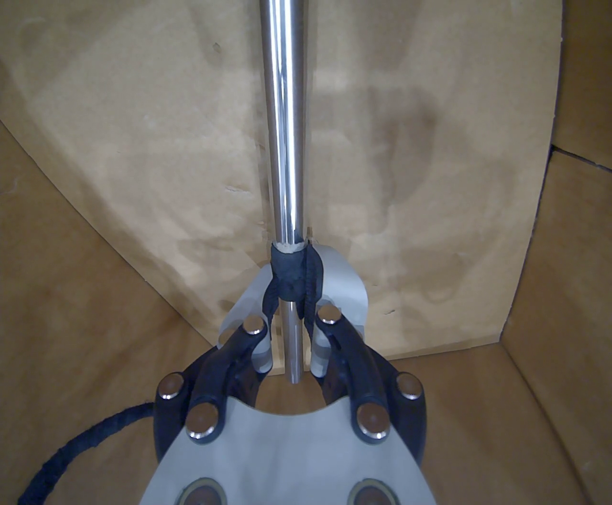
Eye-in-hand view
Between pixel (158, 66) and pixel (446, 396), the nearer to the camera turns out to be pixel (158, 66).
Behind pixel (245, 80), at a greater camera distance, sits pixel (183, 201), by 36 millimeters.
Going straight from pixel (446, 396) to pixel (183, 201) covers 238 millimeters.
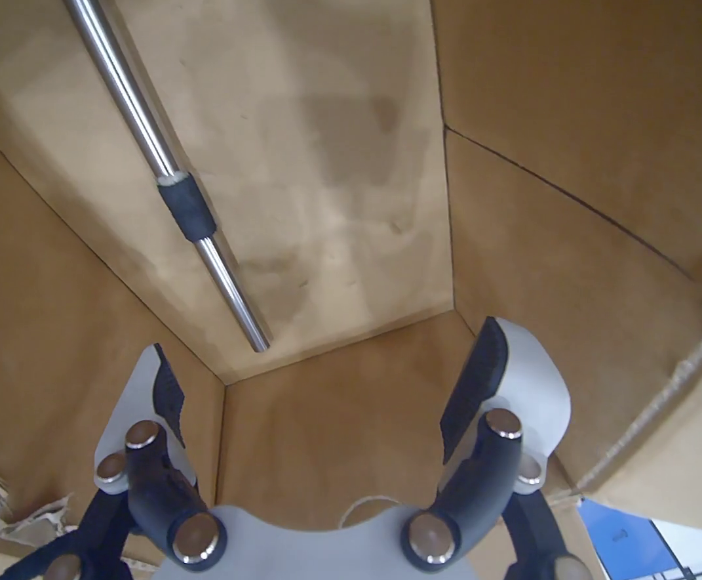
Between pixel (225, 273) and pixel (46, 360), the nearer to the camera turns out to be pixel (46, 360).
Going straight from pixel (135, 306) to pixel (346, 110) covers 191 millimeters.
